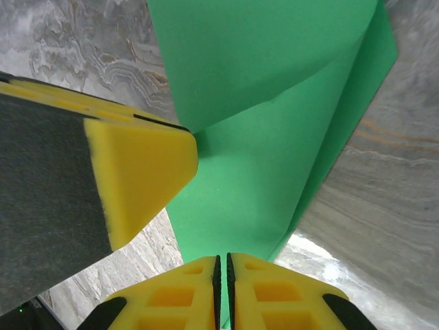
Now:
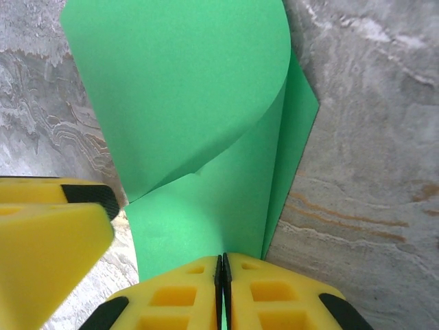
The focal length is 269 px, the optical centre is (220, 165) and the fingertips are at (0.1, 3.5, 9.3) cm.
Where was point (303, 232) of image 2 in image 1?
[365, 155]
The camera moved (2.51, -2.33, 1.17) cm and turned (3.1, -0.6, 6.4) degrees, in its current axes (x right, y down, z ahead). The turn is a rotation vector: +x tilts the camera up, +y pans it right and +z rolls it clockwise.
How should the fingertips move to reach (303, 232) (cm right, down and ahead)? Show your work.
In image 1: (365, 155)
Lens distortion: small
Without the rotation = (365, 155) rotated by (-3.1, 0.6, -6.4) degrees = (367, 153)
Parallax in y = 153 − 232 = -79 px
Pixels from centre = 153 − 165 = -12 px
Depth = (focal length × move down − pixels from centre × move ahead) ÷ parallax = (269 × (-2.33) − (-12) × 1.17) ÷ (-79) = (-626.77 − (-14.04)) ÷ (-79) = -612.73 ÷ (-79) = 7.8 cm
Right of the camera = (x − centre x) × depth ÷ focal length = (303 − 220) × 7.8 ÷ 269 = 2.4 cm
Down from the camera = (y − centre y) × depth ÷ focal length = (232 − 165) × 7.8 ÷ 269 = 1.9 cm
From the fingertips = (right, down, depth) − fingertips = (2.4, 1.9, 7.8) − (0.1, 3.5, 9.3) = (2.3, -1.6, -1.5) cm
Would the fingertips close on that exact spot? no
